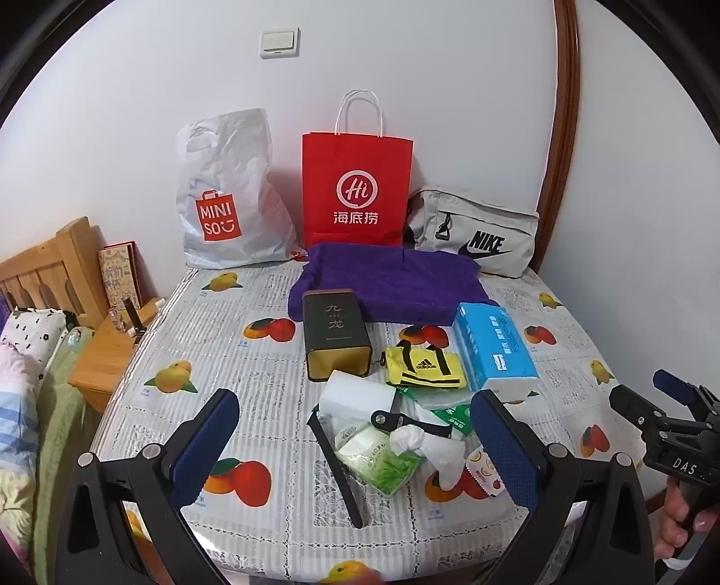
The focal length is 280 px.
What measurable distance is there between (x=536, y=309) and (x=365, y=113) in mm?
600

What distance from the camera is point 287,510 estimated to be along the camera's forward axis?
0.220 meters

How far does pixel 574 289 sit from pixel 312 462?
817mm

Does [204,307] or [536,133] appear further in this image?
[536,133]

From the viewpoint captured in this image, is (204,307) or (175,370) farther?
(204,307)

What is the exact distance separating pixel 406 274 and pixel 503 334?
26.1cm

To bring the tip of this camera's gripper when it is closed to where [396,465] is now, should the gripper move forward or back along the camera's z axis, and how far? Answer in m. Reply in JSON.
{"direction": "forward", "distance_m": 0.113}

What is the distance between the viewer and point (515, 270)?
61.4 centimetres

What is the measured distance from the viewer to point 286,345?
0.400 metres

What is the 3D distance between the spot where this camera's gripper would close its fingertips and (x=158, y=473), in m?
0.096

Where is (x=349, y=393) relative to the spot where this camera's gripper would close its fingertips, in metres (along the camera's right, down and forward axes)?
(-0.006, 0.057, 0.175)

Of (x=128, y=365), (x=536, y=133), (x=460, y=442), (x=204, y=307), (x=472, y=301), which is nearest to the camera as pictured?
(x=460, y=442)

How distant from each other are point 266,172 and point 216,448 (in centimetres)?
49.7

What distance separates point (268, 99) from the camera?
0.479 m

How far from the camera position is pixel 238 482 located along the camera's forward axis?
0.236 meters

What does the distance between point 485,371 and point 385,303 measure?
0.189 metres

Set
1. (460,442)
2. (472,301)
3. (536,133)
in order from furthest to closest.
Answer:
(536,133), (472,301), (460,442)

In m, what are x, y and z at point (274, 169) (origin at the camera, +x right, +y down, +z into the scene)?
(-0.197, -0.348, 0.591)

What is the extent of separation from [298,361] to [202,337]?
0.168m

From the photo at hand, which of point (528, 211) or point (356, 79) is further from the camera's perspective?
point (528, 211)

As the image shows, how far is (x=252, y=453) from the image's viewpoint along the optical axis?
26.5 cm

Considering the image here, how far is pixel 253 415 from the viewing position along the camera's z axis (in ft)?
0.991

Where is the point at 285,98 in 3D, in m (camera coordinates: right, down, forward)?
(-0.161, -0.495, 0.484)

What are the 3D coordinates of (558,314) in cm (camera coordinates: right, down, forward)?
(47.0, 0.5, 51.7)

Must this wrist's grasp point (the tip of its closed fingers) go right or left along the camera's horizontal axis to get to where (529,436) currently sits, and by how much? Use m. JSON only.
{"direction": "right", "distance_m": 0.057}

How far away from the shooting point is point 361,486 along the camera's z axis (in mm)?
248

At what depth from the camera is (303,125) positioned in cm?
53.4
